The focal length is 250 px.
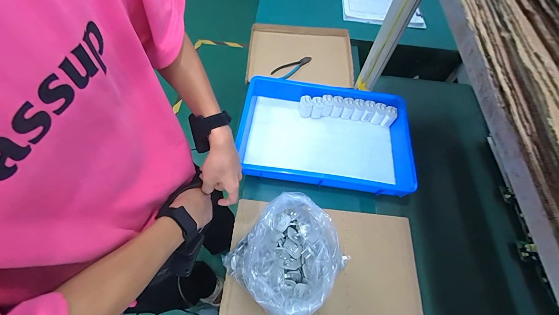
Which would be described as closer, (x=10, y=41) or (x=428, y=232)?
(x=10, y=41)

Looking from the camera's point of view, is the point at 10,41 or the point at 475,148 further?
the point at 475,148

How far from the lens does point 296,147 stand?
718 mm

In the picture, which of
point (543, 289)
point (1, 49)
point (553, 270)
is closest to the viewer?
point (1, 49)

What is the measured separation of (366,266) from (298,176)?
256mm

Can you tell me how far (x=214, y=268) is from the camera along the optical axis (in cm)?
122.3

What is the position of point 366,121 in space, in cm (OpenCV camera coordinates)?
(26.0, -10.8, 74.3)

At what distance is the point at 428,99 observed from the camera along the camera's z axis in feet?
3.101

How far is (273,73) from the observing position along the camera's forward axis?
83.9 cm

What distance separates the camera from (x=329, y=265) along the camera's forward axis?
1.488 feet

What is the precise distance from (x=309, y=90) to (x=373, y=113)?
19.8cm

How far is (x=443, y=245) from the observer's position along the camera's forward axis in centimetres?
63.7

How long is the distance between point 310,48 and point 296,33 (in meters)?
0.090

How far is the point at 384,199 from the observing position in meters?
0.658

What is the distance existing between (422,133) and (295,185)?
56.4 centimetres

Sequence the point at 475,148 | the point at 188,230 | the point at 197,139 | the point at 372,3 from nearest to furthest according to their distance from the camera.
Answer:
the point at 188,230, the point at 197,139, the point at 475,148, the point at 372,3

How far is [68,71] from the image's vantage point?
0.676 ft

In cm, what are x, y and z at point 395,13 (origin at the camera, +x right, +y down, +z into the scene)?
(26.3, -32.4, 56.3)

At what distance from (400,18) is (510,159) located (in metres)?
0.411

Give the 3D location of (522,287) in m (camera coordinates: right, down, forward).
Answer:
(0.582, 0.310, 0.596)

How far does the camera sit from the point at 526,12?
28.8 cm

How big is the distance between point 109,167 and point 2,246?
12.3cm
